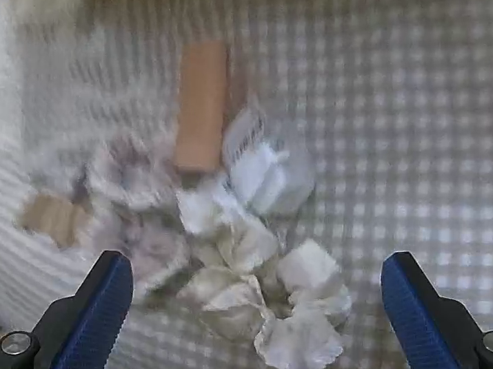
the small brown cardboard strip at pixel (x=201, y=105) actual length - 2.0 in
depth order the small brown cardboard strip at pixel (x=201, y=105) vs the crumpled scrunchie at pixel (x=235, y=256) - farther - The small brown cardboard strip
